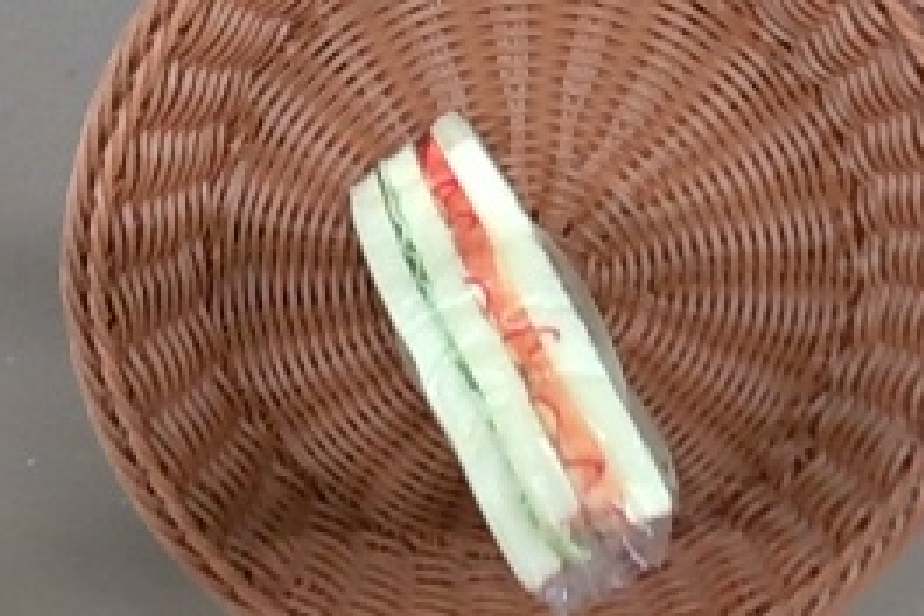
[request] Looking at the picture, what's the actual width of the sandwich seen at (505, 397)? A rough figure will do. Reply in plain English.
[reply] From the image, the width of the sandwich seen at (505, 397) is estimated at 5 centimetres.
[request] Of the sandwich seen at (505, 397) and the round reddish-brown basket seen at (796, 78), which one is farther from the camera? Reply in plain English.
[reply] Checking the round reddish-brown basket seen at (796, 78) against the sandwich seen at (505, 397), the farther from the camera turns out to be the round reddish-brown basket.
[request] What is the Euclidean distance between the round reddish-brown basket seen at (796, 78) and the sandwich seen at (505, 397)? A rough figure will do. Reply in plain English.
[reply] The round reddish-brown basket seen at (796, 78) and the sandwich seen at (505, 397) sit about 16 centimetres from each other.
